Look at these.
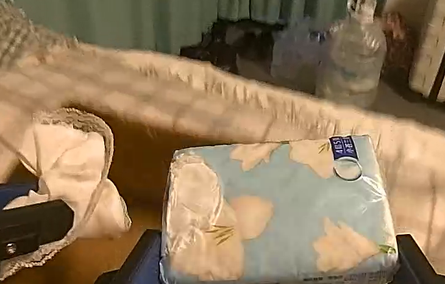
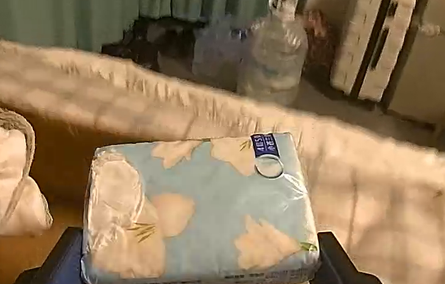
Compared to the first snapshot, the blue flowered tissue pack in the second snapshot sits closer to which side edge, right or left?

Left

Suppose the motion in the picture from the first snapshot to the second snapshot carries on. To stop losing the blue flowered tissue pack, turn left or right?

Left

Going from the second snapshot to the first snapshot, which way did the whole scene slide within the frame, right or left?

Right

